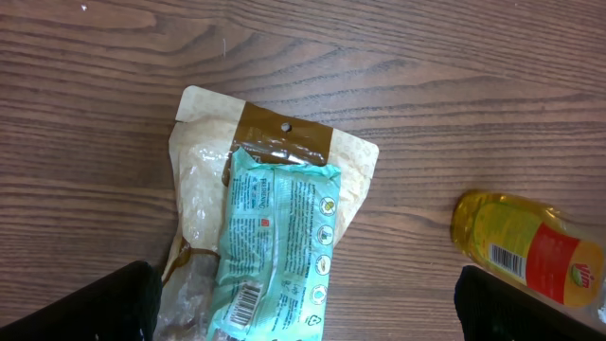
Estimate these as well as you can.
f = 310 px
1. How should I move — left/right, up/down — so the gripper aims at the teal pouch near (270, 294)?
left 2.1 centimeters, down 8.6 centimeters
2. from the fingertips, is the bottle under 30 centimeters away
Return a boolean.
true
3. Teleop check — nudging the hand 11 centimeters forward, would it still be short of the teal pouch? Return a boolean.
false
